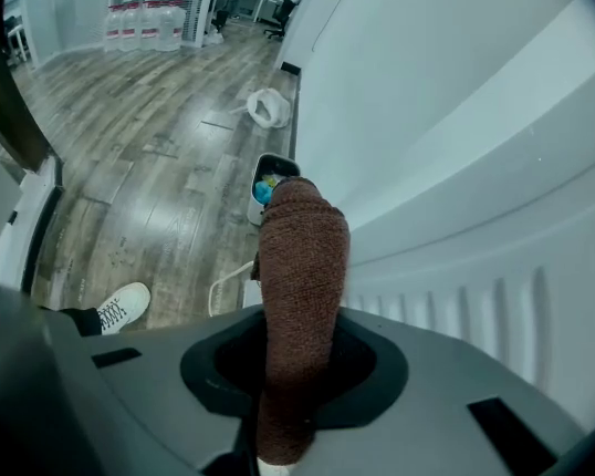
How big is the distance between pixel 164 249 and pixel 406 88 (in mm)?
809

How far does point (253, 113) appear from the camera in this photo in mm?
858

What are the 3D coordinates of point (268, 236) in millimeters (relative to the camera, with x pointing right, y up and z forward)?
(-14, 1, 80)

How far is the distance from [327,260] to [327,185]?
15.36 inches

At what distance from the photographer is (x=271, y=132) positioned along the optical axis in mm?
901

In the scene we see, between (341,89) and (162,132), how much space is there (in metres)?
0.87

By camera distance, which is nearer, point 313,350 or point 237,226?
point 313,350

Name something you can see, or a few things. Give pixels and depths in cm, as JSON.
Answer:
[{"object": "folded brown cloth", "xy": [299, 302], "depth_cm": 7.2}]

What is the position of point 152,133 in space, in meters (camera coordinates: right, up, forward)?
(-0.742, 0.512, 0.585)

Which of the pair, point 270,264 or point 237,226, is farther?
point 237,226

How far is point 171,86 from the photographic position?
0.70 metres

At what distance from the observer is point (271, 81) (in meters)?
1.12

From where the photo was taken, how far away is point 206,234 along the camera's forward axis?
0.59 meters

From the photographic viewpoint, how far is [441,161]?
0.21 meters

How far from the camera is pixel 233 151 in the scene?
2.472 ft

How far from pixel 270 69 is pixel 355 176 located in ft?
6.10

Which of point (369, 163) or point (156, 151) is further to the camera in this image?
point (156, 151)

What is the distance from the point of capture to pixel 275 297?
7.6 cm
